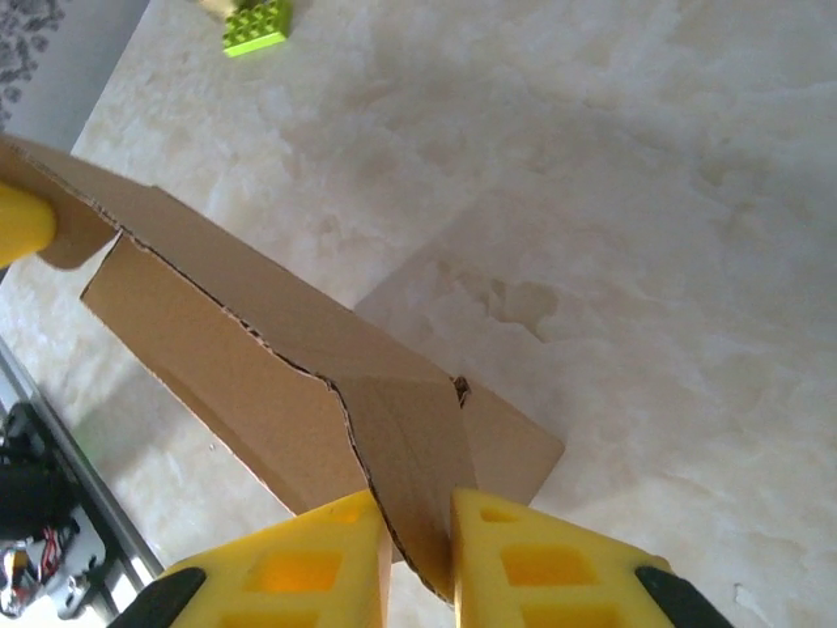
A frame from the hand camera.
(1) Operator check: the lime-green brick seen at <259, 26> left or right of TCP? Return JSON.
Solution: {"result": "left"}
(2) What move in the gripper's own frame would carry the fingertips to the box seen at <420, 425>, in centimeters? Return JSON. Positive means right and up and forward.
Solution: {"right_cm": 0.0, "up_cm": 1.3, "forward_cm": 0.9}
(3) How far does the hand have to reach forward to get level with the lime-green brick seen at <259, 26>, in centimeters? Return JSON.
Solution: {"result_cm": 40.1}
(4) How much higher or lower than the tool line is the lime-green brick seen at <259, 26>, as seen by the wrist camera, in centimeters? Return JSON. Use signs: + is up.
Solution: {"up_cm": 10.6}
